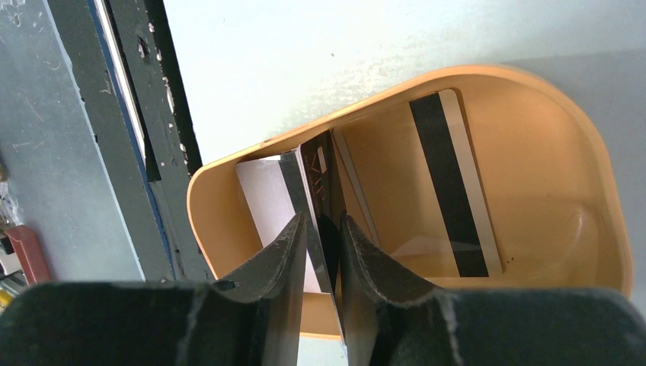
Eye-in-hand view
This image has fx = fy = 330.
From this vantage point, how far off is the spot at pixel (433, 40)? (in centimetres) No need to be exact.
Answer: Estimated at 13 cm.
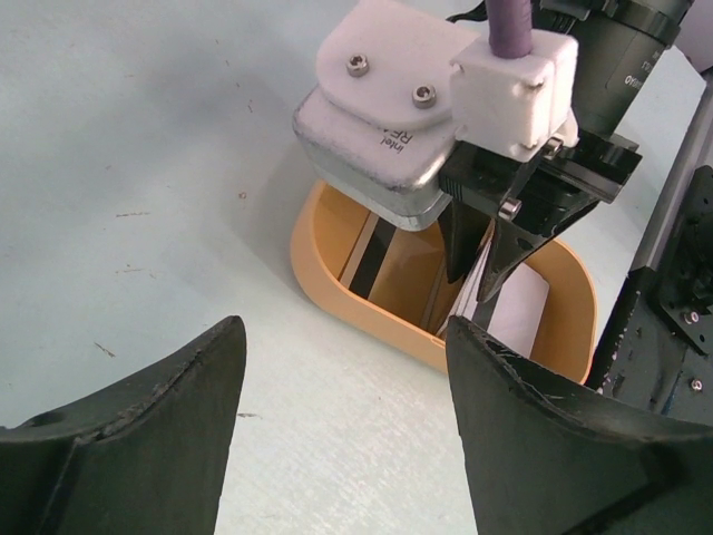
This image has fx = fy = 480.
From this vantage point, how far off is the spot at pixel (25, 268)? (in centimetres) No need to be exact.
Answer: Estimated at 21 cm.
